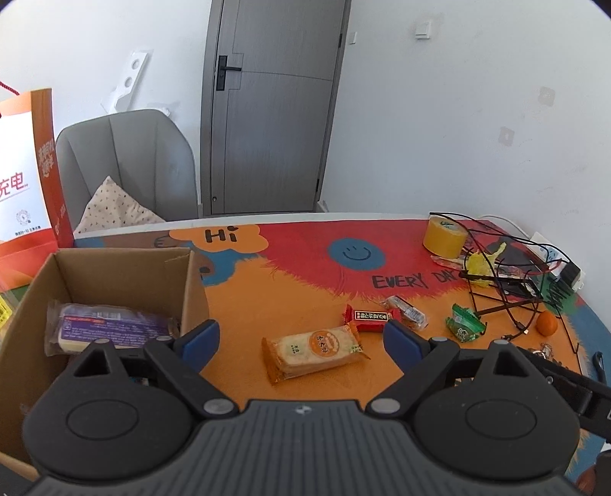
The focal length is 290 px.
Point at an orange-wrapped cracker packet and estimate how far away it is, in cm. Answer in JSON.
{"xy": [296, 355], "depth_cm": 25.2}
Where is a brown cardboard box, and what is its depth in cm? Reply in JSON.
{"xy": [155, 281], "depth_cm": 24.2}
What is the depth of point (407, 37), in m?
0.942
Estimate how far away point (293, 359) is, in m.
0.249
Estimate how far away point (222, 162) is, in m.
1.767
